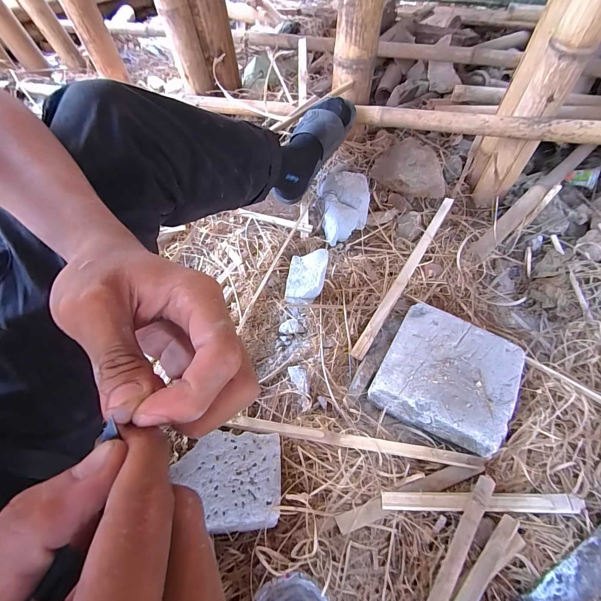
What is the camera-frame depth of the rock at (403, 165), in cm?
81.4
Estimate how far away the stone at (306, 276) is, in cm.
64.3
